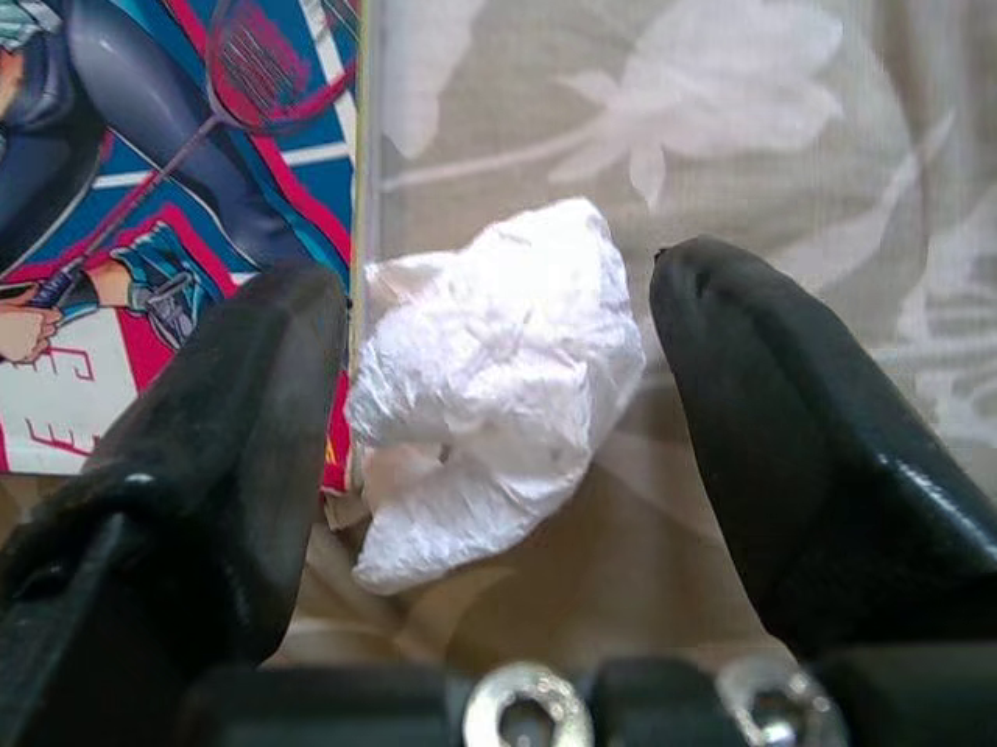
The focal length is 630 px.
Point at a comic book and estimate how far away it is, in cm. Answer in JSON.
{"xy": [173, 204], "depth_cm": 13.3}
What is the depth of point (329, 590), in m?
0.128
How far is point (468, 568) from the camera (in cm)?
12.0
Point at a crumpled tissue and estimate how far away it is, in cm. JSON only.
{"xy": [491, 391], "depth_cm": 8.7}
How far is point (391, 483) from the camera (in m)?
0.105
